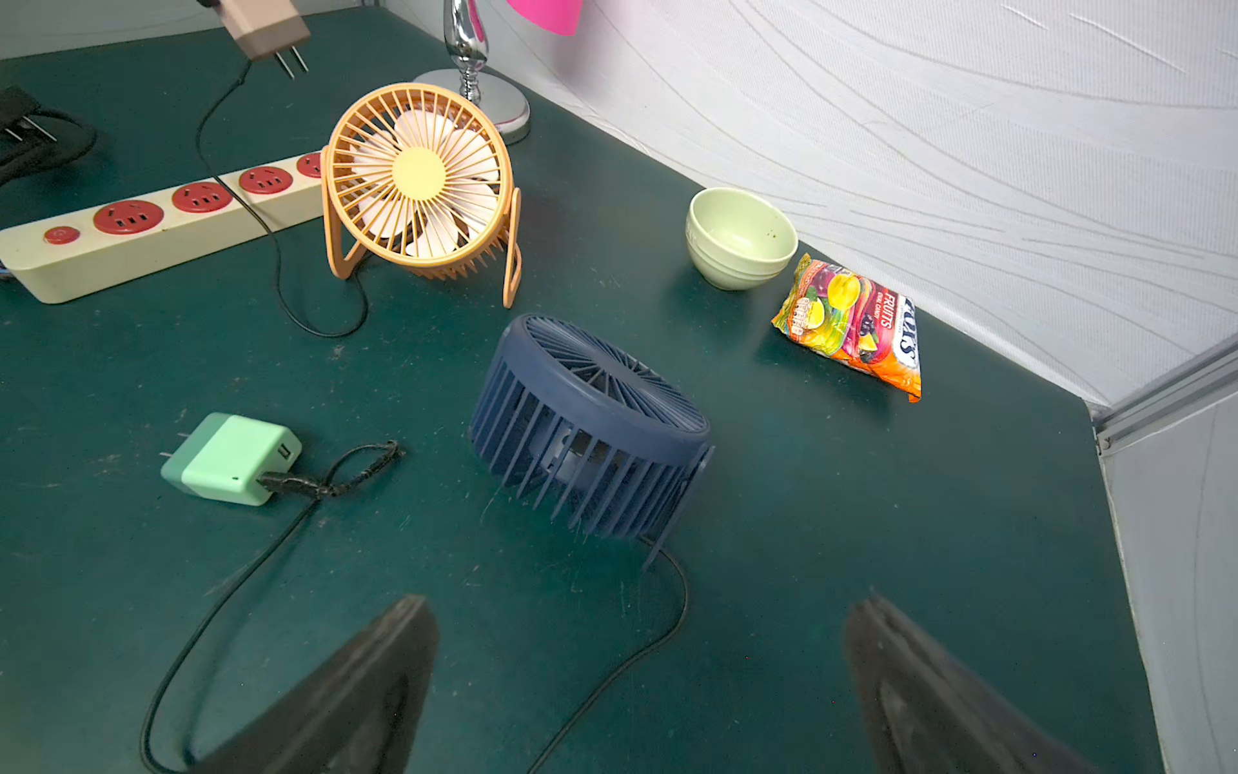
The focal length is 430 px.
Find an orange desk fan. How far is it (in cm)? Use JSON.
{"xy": [419, 189], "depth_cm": 34.2}
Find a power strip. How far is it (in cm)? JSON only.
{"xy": [161, 229], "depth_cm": 32.4}
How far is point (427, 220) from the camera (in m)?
0.343
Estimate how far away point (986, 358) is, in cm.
52.7
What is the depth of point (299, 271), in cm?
36.9
